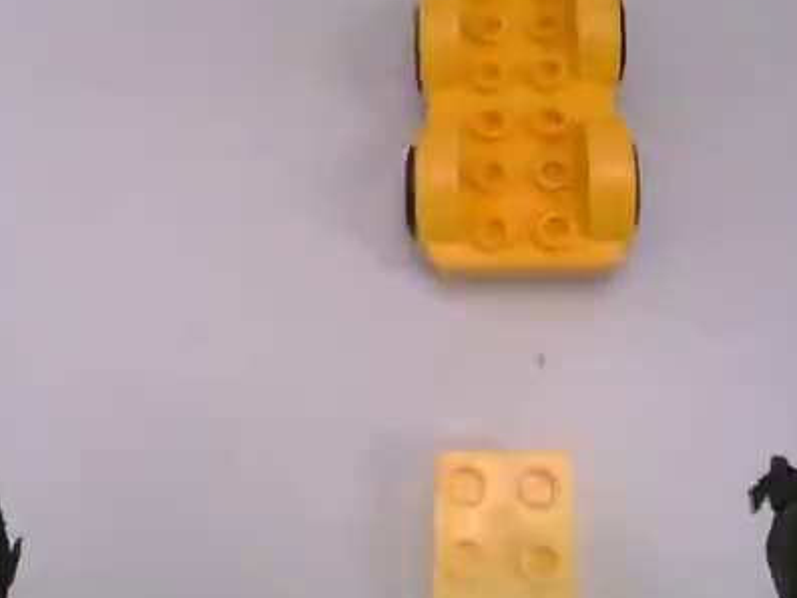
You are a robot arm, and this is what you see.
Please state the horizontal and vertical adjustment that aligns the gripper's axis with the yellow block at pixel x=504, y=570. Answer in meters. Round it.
Right 0.03m; down 0.07m.
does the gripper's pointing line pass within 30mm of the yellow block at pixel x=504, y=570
No.
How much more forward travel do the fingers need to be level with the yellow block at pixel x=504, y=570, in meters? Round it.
Approx. 0.05m.
